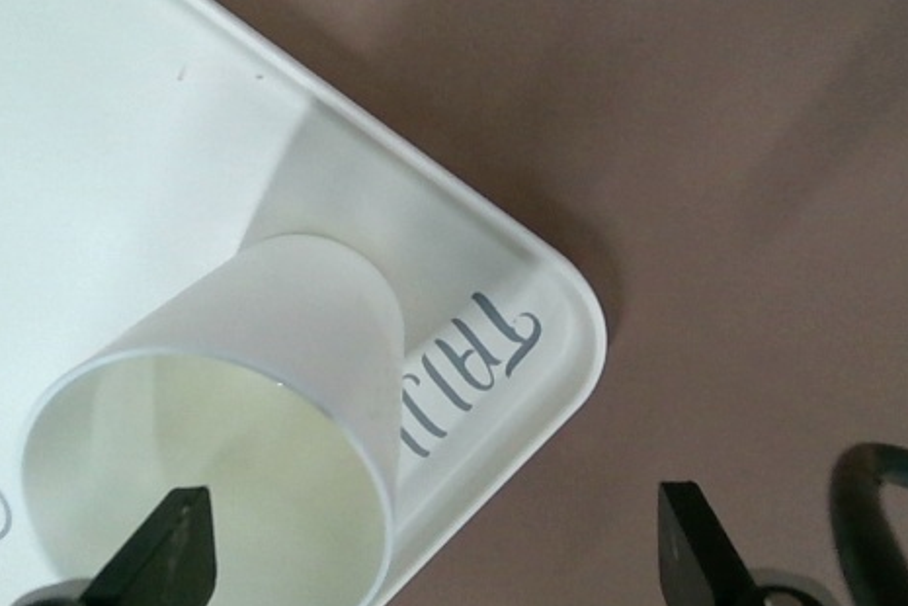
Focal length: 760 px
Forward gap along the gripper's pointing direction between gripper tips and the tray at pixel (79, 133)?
2.2 inches or so.
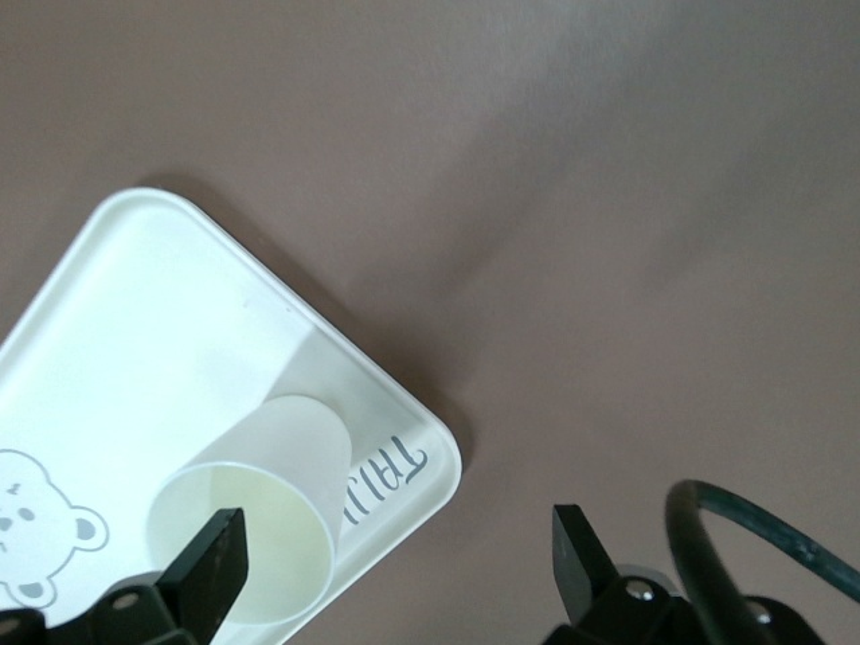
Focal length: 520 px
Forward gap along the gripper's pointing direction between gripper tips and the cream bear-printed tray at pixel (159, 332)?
4.2 inches or so.
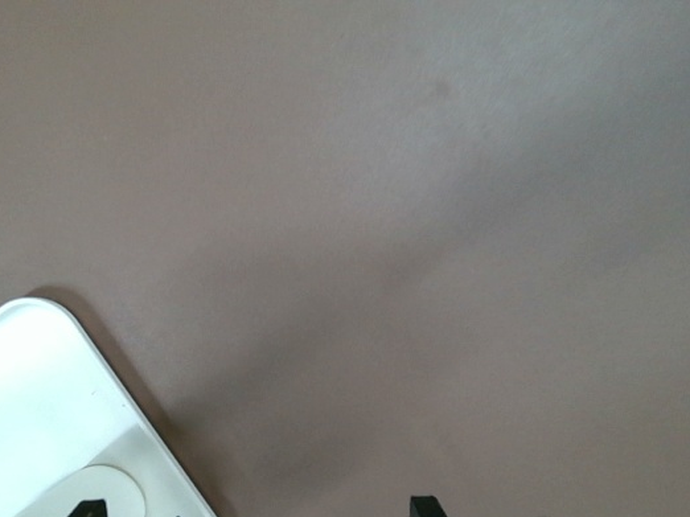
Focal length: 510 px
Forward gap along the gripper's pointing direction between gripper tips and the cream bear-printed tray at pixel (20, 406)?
6.9 inches or so.
